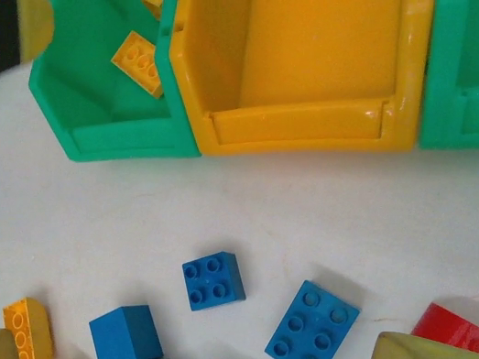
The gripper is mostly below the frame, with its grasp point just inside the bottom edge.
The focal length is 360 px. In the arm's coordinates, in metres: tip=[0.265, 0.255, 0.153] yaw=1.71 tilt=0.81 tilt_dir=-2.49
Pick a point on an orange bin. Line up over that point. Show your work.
Orange bin: pixel (301, 119)
Where the gripper would land: (293, 323)
Gap right in the picture ~ 0.015 m
Gap up in the picture ~ 0.108 m
Picture right, in the arm's axes = (cos(yaw), sin(yaw)) = (cos(1.71), sin(1.71)) = (-0.139, 0.990)
Picture up, in the arm's axes = (-sin(yaw), cos(yaw)) = (-0.990, -0.139)
Move = gap right * picture right + gap up * picture up = 0.015 * (-0.139, 0.990) + 0.108 * (-0.990, -0.139) = (-0.109, 0.000) m
Goal = tip + move = (0.265, 0.255) + (-0.109, 0.000) = (0.156, 0.255) m
Distance to move = sqrt((-0.109)**2 + 0.000**2) = 0.109 m
Already lined up (within 0.02 m)? 0.109 >= 0.02, so no
